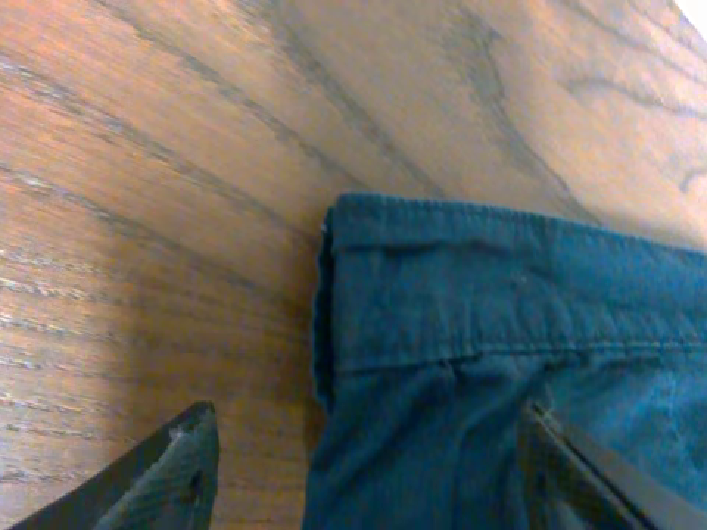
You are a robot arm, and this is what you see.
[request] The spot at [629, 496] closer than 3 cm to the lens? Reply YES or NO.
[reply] NO
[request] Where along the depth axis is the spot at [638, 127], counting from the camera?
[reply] 17.2 cm
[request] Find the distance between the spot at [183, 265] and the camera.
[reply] 10.2 cm
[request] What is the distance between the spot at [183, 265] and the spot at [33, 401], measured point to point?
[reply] 3.7 cm
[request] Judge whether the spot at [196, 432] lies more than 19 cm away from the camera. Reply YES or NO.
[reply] NO
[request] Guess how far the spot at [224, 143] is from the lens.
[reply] 10.4 cm
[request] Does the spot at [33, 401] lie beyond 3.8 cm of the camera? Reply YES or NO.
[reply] YES
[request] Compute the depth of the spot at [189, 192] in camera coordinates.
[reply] 10.2 cm
